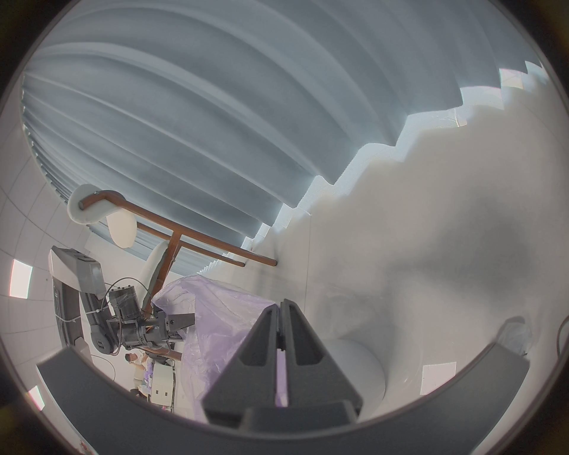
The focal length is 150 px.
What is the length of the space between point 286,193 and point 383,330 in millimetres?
495

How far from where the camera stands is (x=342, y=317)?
297mm

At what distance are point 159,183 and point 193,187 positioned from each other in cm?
17.4

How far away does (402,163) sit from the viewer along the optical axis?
1.005ft

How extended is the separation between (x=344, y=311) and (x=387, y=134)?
1.502 feet

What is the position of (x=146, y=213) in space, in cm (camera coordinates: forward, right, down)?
(37.5, -42.7, -4.6)

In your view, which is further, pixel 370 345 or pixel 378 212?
pixel 378 212

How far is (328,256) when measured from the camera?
1.329ft

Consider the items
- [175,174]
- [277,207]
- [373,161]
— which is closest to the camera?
[373,161]

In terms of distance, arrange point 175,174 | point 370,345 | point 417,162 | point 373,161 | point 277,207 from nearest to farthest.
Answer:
point 370,345 → point 417,162 → point 373,161 → point 175,174 → point 277,207

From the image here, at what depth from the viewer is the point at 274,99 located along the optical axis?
30.2 centimetres

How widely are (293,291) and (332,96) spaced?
0.564 metres

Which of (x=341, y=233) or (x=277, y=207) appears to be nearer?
(x=341, y=233)

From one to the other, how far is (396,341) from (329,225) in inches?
13.13

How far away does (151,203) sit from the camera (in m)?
0.683

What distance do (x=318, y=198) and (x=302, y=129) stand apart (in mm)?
255

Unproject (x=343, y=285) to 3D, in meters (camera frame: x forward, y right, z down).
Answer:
(0.332, 0.139, 0.132)

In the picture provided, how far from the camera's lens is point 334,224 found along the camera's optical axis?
43.3 centimetres

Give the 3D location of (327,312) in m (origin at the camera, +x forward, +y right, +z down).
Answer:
(0.333, 0.106, 0.201)

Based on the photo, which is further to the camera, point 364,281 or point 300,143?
point 300,143

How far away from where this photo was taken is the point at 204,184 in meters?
0.546

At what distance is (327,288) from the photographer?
0.363 meters

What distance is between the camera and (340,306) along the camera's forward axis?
0.312 metres
